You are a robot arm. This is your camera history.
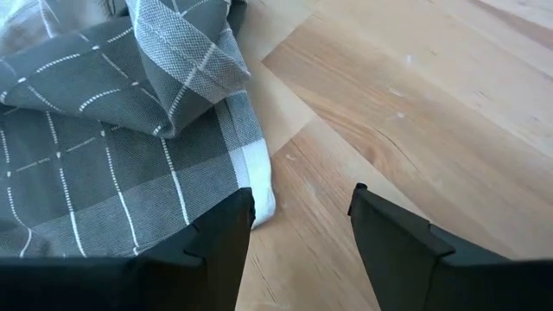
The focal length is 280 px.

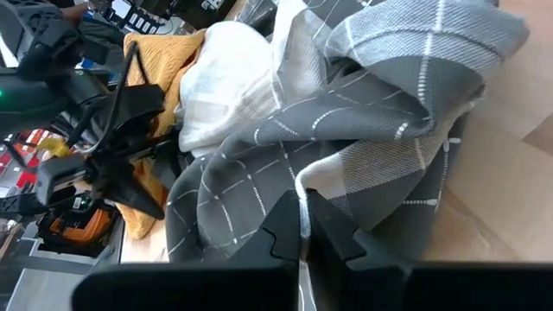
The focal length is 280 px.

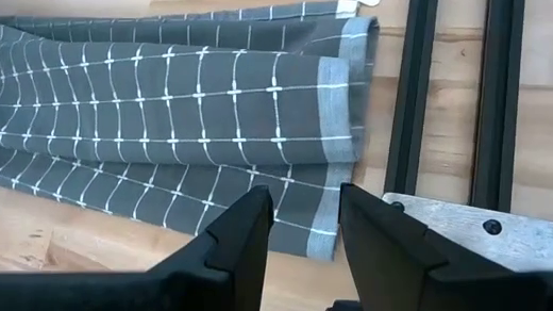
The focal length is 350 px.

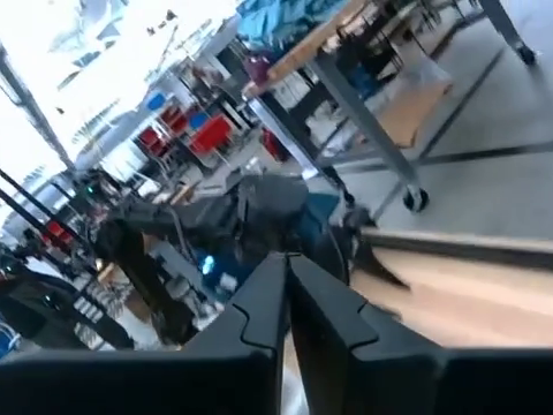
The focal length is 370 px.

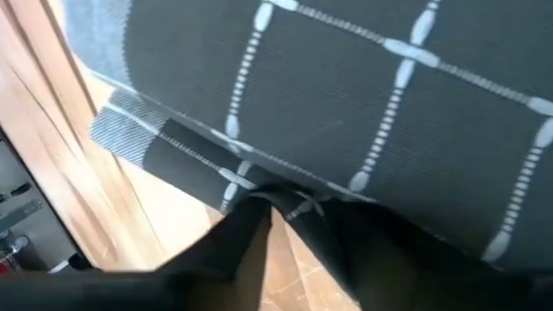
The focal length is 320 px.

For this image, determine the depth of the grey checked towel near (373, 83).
about 8.1 cm

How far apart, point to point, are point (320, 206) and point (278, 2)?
about 5.9 cm

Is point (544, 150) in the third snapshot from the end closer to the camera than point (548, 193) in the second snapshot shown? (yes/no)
no

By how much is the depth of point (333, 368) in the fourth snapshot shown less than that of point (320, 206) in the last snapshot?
3.5 cm

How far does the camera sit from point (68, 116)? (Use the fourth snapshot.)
about 483.8 cm

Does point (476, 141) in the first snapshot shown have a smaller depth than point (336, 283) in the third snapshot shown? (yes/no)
yes

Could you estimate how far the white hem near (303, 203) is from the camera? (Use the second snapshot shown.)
about 8.8 cm

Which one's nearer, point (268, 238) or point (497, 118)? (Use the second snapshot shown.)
point (268, 238)

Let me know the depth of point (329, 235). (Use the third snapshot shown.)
about 24.8 cm

